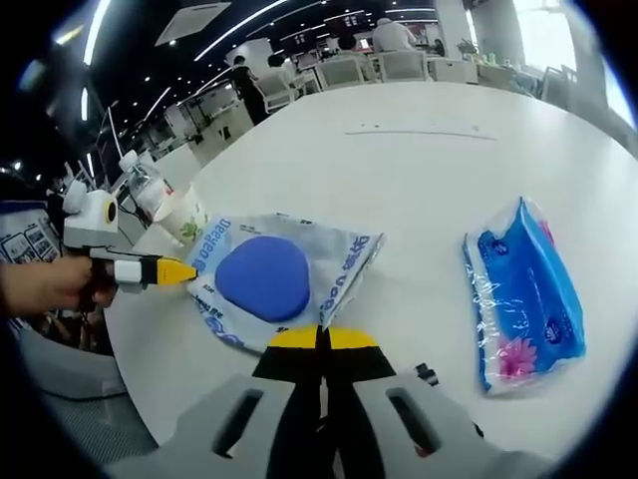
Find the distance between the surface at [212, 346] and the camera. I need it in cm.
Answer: It's about 16.0 cm away.
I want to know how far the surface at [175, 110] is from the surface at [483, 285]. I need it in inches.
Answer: 248.2 in
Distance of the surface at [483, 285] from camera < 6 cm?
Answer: no
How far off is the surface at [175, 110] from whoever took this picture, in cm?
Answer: Close to 377.1 cm.
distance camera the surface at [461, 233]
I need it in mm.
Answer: Depth: 164 mm.
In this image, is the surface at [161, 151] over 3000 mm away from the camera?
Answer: yes
